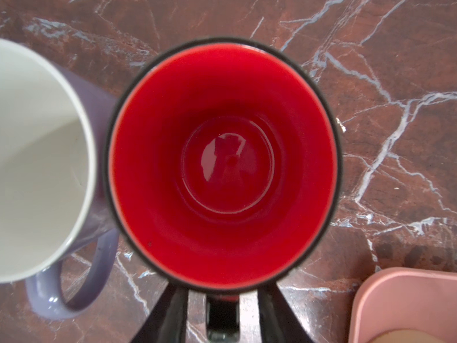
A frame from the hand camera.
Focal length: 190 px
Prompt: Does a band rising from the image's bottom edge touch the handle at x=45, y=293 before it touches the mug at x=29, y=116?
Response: yes

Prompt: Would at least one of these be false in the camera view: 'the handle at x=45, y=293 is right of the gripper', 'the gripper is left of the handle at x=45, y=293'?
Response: yes

